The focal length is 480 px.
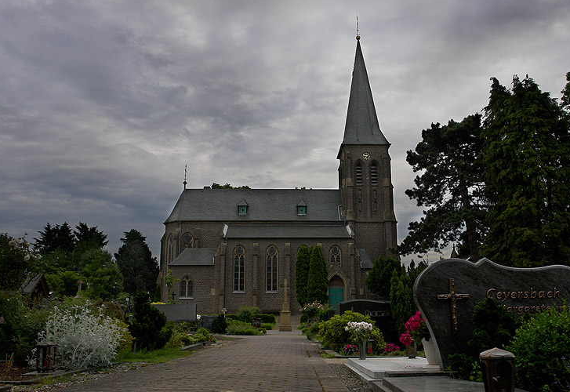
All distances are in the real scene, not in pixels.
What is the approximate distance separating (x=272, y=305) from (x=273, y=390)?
135 feet

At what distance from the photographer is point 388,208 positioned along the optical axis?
163 feet

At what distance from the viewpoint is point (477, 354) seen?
8.01 metres

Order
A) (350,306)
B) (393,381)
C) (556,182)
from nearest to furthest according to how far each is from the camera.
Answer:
(393,381) → (350,306) → (556,182)

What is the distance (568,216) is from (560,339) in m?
17.8

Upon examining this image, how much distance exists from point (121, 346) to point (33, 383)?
552cm

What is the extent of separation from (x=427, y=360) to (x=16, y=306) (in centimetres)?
909

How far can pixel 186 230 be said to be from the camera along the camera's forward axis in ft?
173

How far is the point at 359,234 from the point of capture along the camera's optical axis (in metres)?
50.3

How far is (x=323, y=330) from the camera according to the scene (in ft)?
57.3

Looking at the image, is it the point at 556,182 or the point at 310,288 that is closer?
the point at 556,182

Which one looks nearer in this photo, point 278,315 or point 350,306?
point 350,306

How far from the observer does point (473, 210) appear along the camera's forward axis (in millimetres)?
30547

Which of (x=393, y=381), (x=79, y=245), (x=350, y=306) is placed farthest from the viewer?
(x=79, y=245)

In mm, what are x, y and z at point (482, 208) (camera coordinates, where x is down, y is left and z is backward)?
(854, -12981, -30784)

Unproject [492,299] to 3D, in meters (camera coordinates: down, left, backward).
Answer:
(1.84, -3.67, -8.26)

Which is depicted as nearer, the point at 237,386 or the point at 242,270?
the point at 237,386

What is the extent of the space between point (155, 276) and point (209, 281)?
90.3 ft

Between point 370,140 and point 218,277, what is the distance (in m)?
21.2

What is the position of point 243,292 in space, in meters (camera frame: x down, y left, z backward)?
(9.70, 4.14, -48.85)

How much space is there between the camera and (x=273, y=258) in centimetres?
5001

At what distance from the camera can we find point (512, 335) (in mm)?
7574

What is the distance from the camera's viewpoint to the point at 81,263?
202 feet
